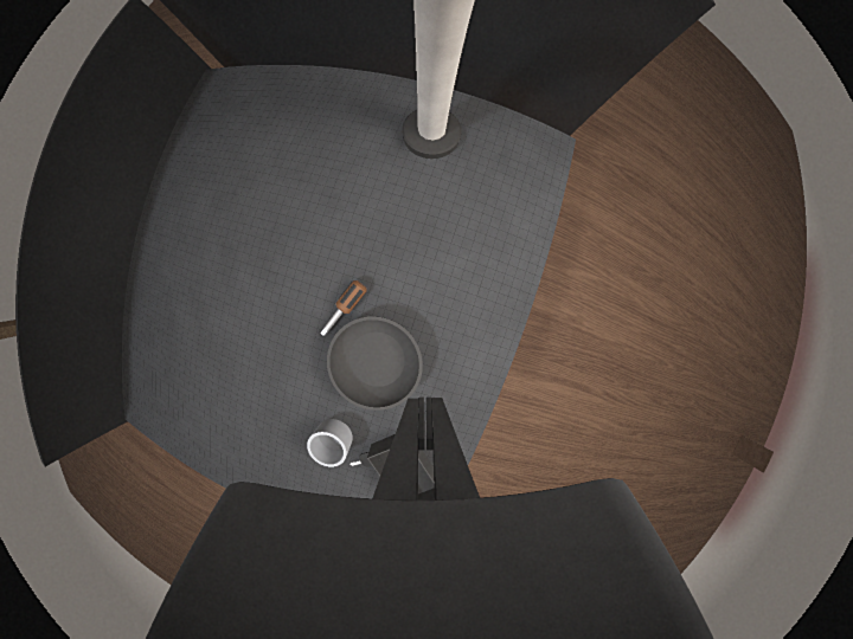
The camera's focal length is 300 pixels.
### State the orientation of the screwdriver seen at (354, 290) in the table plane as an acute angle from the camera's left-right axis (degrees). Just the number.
50

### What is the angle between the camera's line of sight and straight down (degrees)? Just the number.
6

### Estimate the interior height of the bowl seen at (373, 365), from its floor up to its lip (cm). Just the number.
3.1

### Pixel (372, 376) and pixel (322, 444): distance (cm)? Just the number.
15.4

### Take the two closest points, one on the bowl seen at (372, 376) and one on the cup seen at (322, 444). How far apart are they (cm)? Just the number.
5.6

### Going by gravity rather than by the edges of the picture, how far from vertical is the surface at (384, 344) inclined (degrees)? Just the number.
90

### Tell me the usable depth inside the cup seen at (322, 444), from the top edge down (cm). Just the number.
4.3

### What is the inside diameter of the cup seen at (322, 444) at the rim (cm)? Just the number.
5.4

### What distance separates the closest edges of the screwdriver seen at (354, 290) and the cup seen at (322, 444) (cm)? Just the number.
14.0

